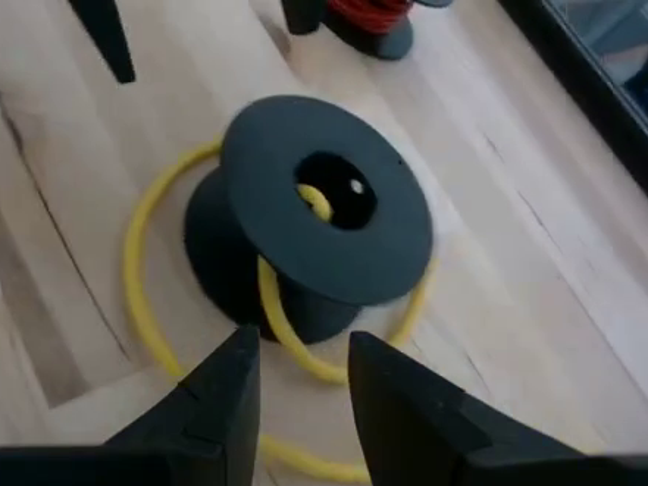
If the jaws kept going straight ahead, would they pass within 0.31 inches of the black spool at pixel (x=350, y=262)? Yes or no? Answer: No
